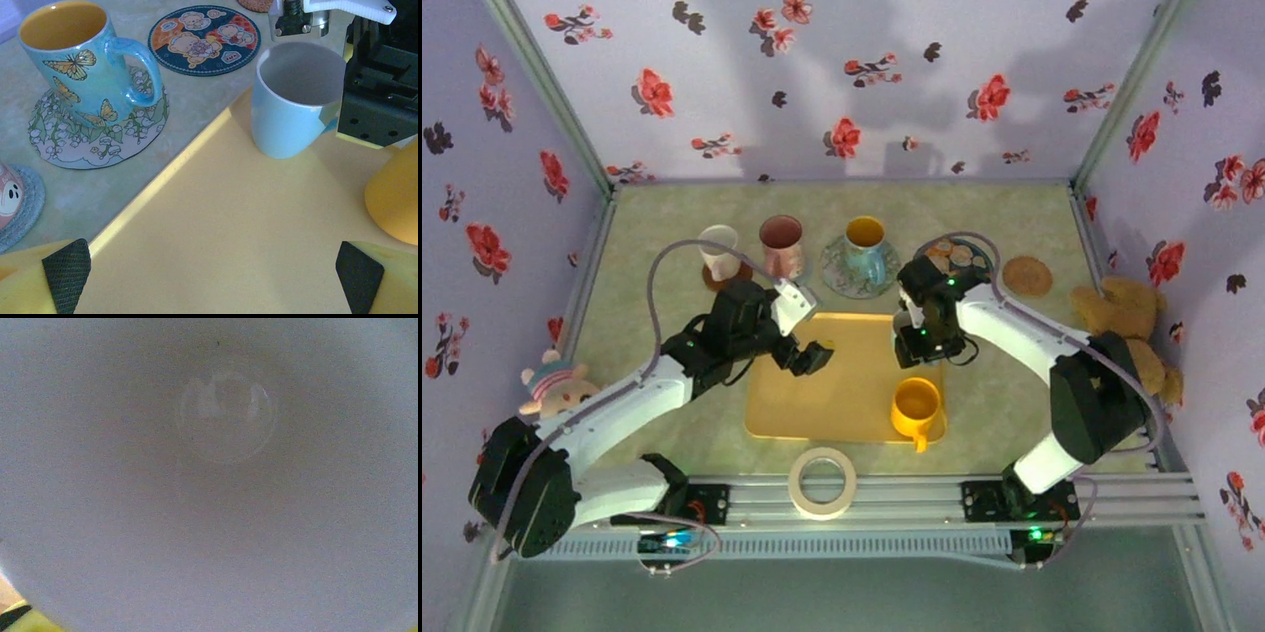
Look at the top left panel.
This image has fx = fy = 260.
**how far r the fingers from the round bear-print coaster seen at (204, 39)**
38.4 centimetres

**How far left or right, up or down, and forward or back must the fingertips move to reach the butterfly mug seen at (78, 59)?**
12.3 centimetres left, 3.7 centimetres up and 17.5 centimetres forward

**What distance is the yellow tray seen at (229, 216) from the robot's fingertips?**
17.0 centimetres

